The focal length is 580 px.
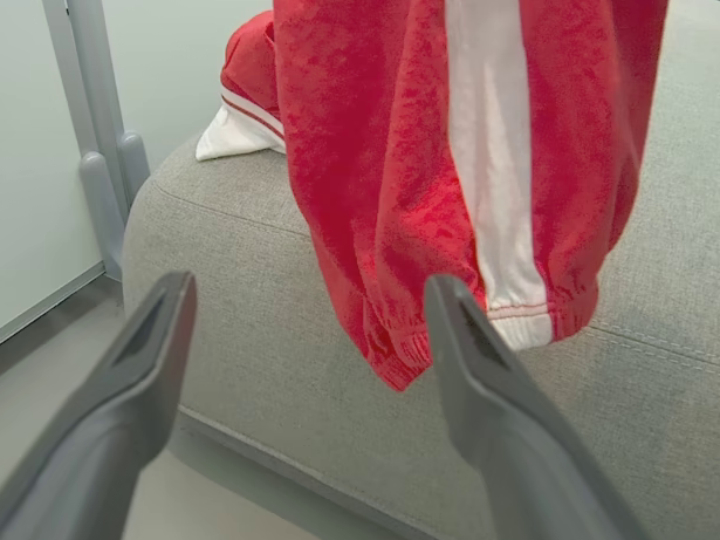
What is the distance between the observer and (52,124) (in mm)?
632

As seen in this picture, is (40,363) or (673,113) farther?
(40,363)

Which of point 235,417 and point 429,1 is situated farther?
point 235,417

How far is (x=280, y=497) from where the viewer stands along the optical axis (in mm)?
586

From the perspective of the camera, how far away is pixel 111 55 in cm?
68.3

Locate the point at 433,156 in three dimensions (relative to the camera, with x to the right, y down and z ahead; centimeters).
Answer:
(2.5, -4.0, 20.0)

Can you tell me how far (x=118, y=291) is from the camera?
841 mm

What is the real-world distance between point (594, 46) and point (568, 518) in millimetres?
153

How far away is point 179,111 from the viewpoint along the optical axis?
2.721 feet

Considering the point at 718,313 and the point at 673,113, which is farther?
the point at 673,113

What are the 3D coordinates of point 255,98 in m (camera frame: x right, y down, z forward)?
(-0.080, -0.133, 0.430)

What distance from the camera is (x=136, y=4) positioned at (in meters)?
0.692

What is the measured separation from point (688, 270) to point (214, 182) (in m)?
0.333

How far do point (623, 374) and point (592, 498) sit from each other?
1.004ft

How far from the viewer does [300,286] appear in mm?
401

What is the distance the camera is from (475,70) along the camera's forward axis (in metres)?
0.192

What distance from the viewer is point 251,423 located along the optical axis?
48.7cm

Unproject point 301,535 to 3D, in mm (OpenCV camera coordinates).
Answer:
(-57, 261, 556)

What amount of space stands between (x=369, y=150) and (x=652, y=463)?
261 millimetres

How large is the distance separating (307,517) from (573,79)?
509 mm

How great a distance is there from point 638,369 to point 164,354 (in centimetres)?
32.5

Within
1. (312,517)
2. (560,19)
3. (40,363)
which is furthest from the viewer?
(40,363)

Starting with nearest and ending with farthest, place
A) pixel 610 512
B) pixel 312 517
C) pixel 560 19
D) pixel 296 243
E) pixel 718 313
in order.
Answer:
pixel 610 512, pixel 560 19, pixel 718 313, pixel 296 243, pixel 312 517
